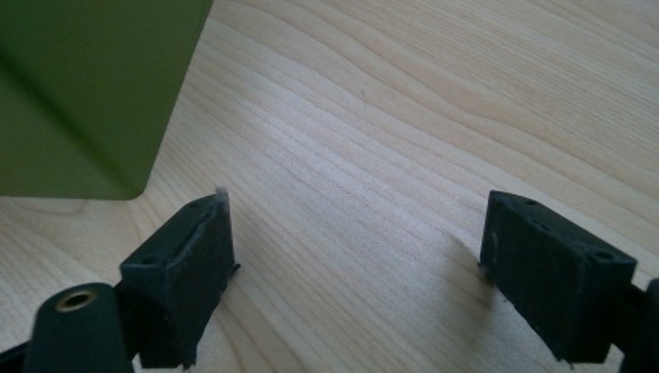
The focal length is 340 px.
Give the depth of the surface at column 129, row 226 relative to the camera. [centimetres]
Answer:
15.0cm
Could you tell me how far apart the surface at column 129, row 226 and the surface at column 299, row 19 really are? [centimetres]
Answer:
14.3cm
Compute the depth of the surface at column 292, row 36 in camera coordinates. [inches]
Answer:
7.5in
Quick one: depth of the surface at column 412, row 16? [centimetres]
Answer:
19.5cm
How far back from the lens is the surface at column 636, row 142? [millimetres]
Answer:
157mm
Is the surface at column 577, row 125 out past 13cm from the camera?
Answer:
Yes
